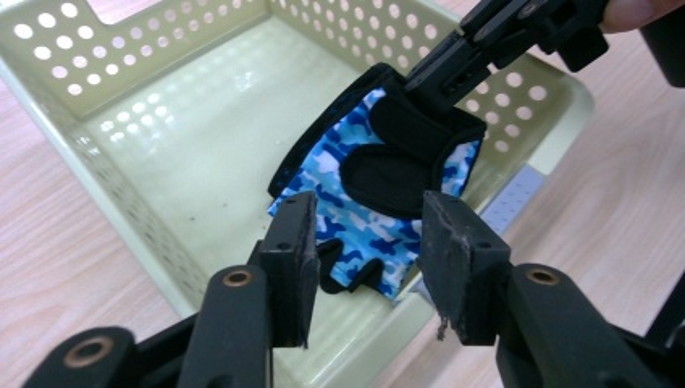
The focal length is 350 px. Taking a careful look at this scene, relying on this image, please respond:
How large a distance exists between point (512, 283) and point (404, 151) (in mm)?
128

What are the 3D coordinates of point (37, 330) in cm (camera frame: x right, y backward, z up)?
(-17.2, -19.7, -7.7)

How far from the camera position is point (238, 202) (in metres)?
0.235

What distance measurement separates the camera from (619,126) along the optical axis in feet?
0.869

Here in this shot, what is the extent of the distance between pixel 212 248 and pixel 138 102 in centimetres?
14.6

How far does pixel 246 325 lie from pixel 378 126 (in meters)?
0.143

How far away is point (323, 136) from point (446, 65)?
7.2 cm

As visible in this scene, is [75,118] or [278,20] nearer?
[75,118]

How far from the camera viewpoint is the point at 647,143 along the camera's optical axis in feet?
0.843

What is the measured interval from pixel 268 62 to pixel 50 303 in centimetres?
22.9

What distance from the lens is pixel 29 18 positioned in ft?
0.706

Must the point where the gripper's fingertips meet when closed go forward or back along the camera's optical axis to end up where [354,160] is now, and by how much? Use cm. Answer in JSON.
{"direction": "forward", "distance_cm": 8.1}

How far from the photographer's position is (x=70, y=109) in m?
0.257

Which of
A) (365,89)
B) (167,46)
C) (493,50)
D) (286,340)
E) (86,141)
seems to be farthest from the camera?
(167,46)

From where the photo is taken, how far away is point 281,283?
0.242ft

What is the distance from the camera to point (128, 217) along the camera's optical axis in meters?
0.149

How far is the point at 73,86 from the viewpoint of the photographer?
0.251 m

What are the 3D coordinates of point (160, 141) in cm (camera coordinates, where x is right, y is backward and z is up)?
(-13.6, -26.0, 3.9)

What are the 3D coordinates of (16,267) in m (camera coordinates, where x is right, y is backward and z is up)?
(-0.200, -0.214, -0.045)

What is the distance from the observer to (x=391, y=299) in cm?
20.0

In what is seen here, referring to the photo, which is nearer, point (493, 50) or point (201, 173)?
point (493, 50)

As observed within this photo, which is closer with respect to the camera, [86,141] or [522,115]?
[522,115]

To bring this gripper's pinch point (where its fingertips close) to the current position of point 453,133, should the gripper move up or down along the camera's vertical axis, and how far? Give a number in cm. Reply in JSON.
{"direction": "up", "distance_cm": 3.9}

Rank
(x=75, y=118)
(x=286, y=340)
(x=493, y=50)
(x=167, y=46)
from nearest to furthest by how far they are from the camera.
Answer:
1. (x=286, y=340)
2. (x=493, y=50)
3. (x=75, y=118)
4. (x=167, y=46)

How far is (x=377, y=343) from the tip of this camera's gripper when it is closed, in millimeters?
43

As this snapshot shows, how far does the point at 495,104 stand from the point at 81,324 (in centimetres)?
28.0

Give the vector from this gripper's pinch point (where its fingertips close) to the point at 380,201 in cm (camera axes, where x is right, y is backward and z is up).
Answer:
(1.1, -7.7, 0.4)
